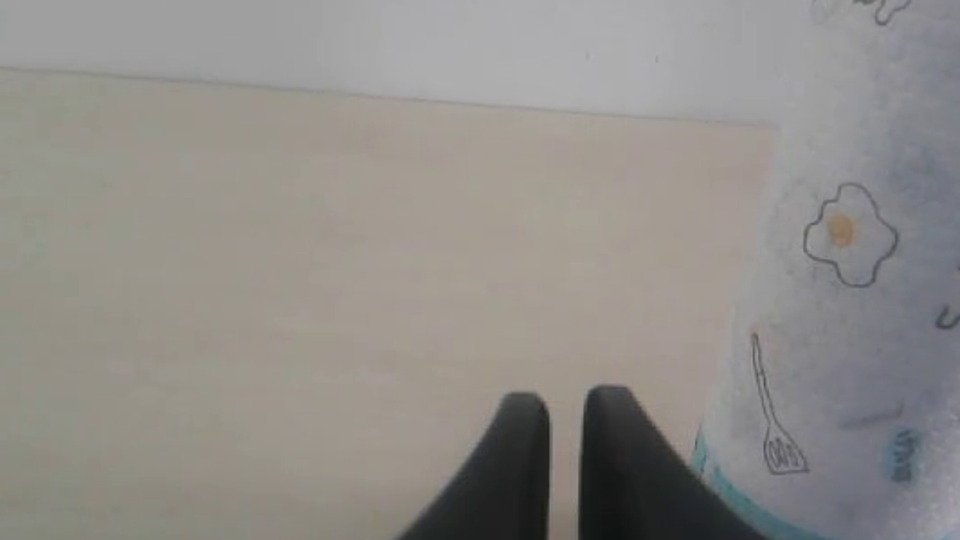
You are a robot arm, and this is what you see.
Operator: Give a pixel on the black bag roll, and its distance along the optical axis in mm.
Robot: black bag roll not found
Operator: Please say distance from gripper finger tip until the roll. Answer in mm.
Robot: 117
